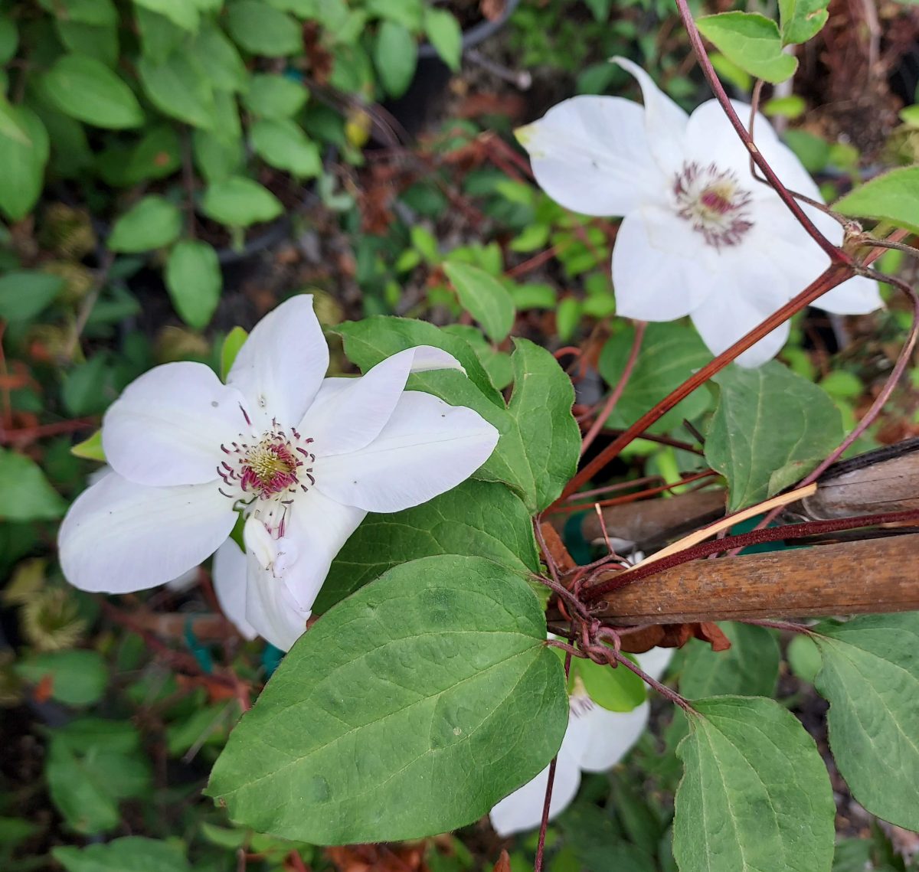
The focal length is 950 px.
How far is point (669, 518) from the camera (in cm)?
34.3
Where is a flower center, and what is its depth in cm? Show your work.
Pixel: (267, 466)
Edge pixels: (220, 476), (315, 455)
Apparent size = sqrt((315 - 220)^2 + (476 - 455)^2) = 97 px
Actual size: about 3.1 cm
Distance = focal length * actual size / apparent size = 950 * 3.1 / 97 = 30.4 cm
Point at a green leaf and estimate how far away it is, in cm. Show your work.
Pixel: (400, 710)
Edge pixels: (229, 812), (543, 625)
Apparent size = sqrt((543 - 229)^2 + (812 - 625)^2) = 365 px
Actual size: about 9.3 cm
Distance = focal length * actual size / apparent size = 950 * 9.3 / 365 = 24.2 cm
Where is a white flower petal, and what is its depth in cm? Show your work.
Pixel: (410, 457)
Edge pixels: (322, 491), (488, 423)
Apparent size = sqrt((488 - 322)^2 + (491 - 423)^2) = 179 px
Actual size: about 5.1 cm
Distance = focal length * actual size / apparent size = 950 * 5.1 / 179 = 27.1 cm
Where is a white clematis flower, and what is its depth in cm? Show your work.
Pixel: (265, 471)
Edge pixels: (59, 541), (467, 409)
Apparent size = sqrt((467 - 59)^2 + (541 - 409)^2) = 429 px
Actual size: about 12.9 cm
Distance = focal length * actual size / apparent size = 950 * 12.9 / 429 = 28.6 cm
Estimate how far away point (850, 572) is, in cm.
23.6
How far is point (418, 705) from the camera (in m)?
0.243
